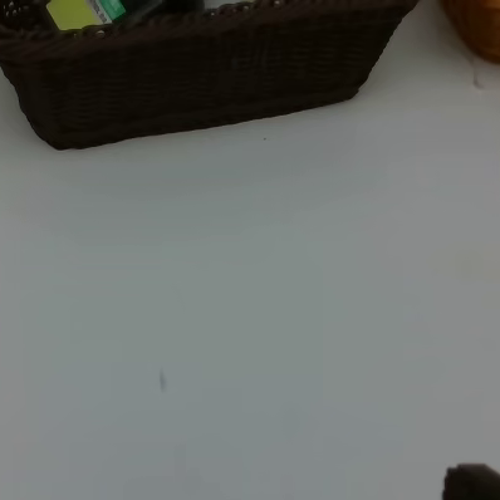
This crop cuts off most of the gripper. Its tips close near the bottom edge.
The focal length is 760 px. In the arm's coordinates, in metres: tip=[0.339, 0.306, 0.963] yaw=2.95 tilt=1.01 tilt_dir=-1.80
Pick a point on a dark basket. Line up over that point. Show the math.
Dark basket: at (186, 74)
Going straight down, the gripper lands: below the picture
Offset right in the picture ≈ 0.024 m
Offset up in the picture ≈ 0.355 m
Picture right, in the arm's axes = (cos(yaw), sin(yaw)) = (cos(2.95), sin(2.95)) = (-0.982, 0.190)
Picture up, in the arm's axes = (-sin(yaw), cos(yaw)) = (-0.190, -0.982)
Move = offset right · picture right + offset up · picture up = 0.024 · (-0.982, 0.190) + 0.355 · (-0.190, -0.982) = (-0.091, -0.344) m
Goal = tip + move = (0.339, 0.306) + (-0.091, -0.344) = (0.248, -0.038) m
Distance to move = √((-0.091)² + (-0.344)²) = 0.356 m
Lined up before moving (within 0.02 m)? 0.356 ≥ 0.02, so no
